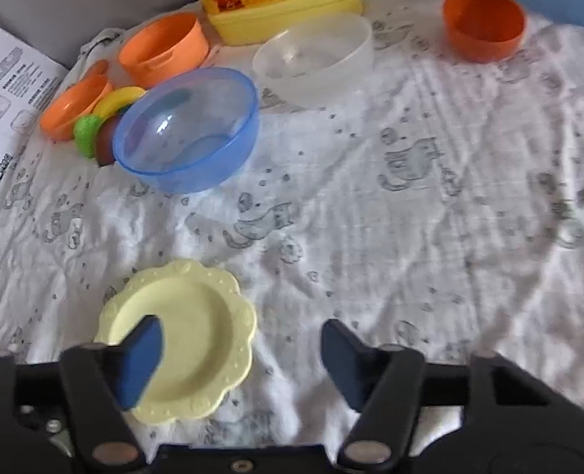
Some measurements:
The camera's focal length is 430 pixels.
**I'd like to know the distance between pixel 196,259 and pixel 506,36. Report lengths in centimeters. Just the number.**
28.0

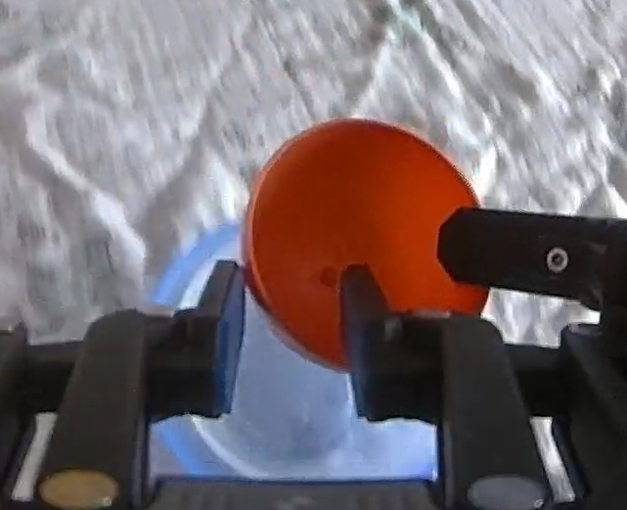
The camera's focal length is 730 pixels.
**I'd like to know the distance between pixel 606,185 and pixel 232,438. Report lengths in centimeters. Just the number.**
21.4

